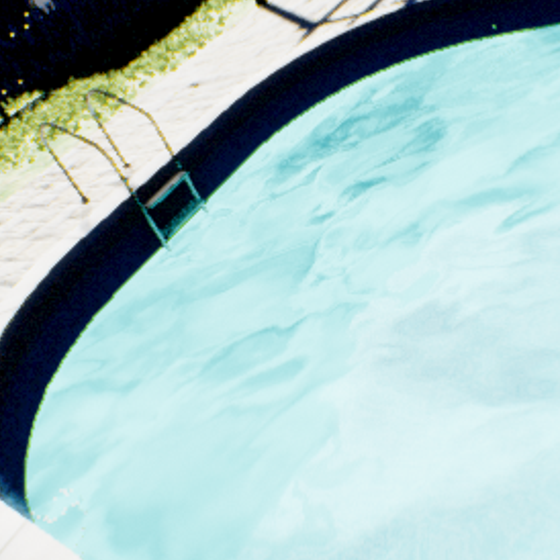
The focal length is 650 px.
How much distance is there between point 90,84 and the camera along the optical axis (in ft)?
40.4

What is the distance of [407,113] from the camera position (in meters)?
8.91

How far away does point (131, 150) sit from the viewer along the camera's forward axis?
26.5 ft

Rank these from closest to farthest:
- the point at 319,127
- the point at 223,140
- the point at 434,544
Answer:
the point at 434,544 < the point at 223,140 < the point at 319,127

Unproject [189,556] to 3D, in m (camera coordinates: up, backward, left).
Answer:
(-2.55, -6.23, 0.81)

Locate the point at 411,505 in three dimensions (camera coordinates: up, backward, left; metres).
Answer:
(-1.92, -5.57, -1.15)

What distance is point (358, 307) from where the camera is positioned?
7.97 m

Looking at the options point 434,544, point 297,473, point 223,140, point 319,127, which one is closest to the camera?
point 434,544

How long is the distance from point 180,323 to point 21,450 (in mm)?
2510

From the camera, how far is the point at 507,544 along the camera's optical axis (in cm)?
495

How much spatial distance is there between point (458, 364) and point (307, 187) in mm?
3484

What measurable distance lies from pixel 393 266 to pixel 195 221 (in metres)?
2.59

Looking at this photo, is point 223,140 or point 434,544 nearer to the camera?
point 434,544

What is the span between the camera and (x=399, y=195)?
9579mm

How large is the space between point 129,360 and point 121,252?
112cm

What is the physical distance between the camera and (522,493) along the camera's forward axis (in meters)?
5.20

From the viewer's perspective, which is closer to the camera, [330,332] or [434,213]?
[330,332]

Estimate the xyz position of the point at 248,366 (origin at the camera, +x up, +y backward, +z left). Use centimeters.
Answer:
(-104, -801, 35)

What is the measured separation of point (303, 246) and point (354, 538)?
434 cm

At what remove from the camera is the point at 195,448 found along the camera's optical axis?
24.0 feet

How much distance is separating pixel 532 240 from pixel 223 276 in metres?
3.70

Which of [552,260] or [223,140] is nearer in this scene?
[552,260]

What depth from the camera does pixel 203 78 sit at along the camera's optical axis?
938 centimetres
